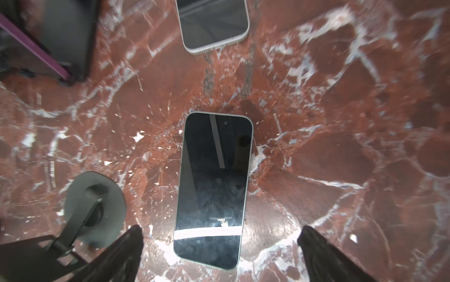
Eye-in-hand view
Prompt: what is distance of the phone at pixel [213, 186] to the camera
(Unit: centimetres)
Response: 16.6 centimetres or so.

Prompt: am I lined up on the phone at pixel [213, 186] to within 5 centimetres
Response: Yes.

